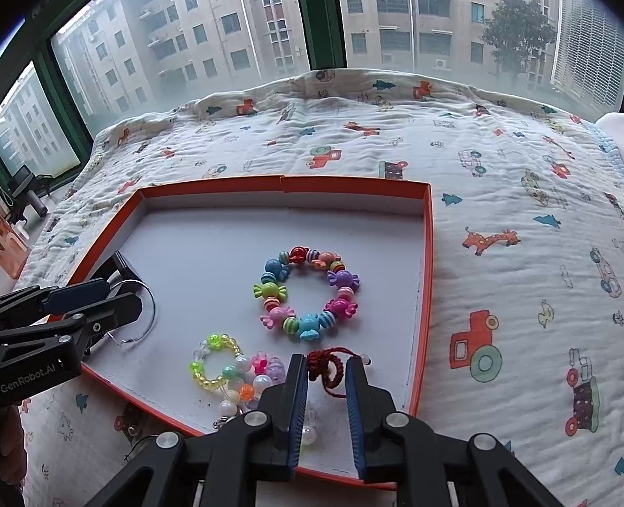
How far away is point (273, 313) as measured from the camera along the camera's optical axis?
0.16m

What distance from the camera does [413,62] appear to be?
369 millimetres

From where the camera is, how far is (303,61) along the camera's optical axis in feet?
1.31

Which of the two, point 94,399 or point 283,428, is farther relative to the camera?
point 94,399

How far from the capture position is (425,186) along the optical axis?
0.631ft

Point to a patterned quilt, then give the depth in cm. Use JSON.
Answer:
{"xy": [534, 244], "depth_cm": 18.0}

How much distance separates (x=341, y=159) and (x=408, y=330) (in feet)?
0.65

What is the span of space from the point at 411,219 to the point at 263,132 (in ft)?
0.82

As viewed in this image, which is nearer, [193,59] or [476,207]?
[476,207]

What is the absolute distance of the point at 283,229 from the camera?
8.94 inches

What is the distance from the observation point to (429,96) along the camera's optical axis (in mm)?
366

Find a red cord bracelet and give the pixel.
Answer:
[327, 362]

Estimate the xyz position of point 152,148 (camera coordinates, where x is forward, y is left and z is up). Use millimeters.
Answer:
(418, 272, 187)

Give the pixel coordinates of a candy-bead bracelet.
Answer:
(306, 291)

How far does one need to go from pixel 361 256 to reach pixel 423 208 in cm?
6.4

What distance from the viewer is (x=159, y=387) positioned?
15.3 centimetres

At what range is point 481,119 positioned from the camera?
0.32 meters

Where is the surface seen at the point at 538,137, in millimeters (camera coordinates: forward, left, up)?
(281, -304, 172)

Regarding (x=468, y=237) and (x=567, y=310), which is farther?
(x=468, y=237)

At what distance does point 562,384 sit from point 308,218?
220 mm
